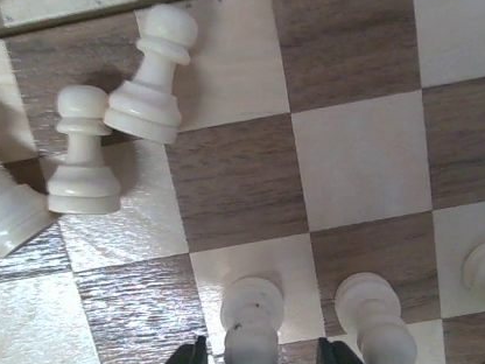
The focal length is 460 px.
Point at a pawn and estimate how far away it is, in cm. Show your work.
Pixel: (143, 111)
Opposite edges: (138, 135), (173, 7)
Size in pixels = sqrt((173 - 138)^2 + (135 - 7)^2) = 133 px
Actual size ≈ 2.7 cm
Depth = focal length * actual size / size in pixels = 460 * 2.7 / 133 = 9.3 cm
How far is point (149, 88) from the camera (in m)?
0.093
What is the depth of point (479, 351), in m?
0.121
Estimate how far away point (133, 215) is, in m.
0.113
